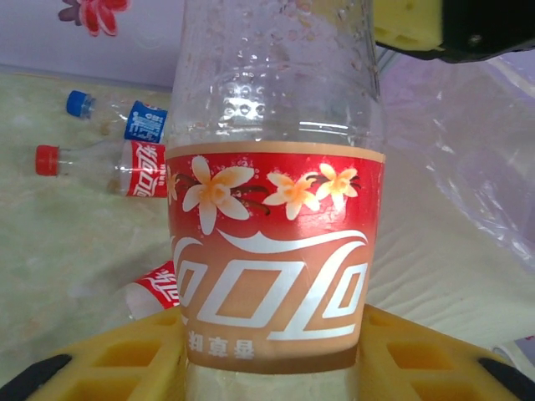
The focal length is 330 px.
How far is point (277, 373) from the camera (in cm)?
6.1
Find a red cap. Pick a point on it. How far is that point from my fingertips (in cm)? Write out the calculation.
Where the fingertips would meet: pixel (271, 302), depth ≈ 9.5 cm
Red cap: pixel (47, 154), depth ≈ 31.2 cm
Forward = object depth − fingertip depth = 31.2 − 9.5 = 21.7 cm
Right of the fingertips ≈ -21.2 cm
Down from the fingertips ≈ -7.3 cm
Distance = √(forward² + right² + down²) = √(21.7² + (-21.2)² + (-7.3)²) = 31.2 cm
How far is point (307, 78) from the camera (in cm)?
6.8
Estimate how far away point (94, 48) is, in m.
0.468
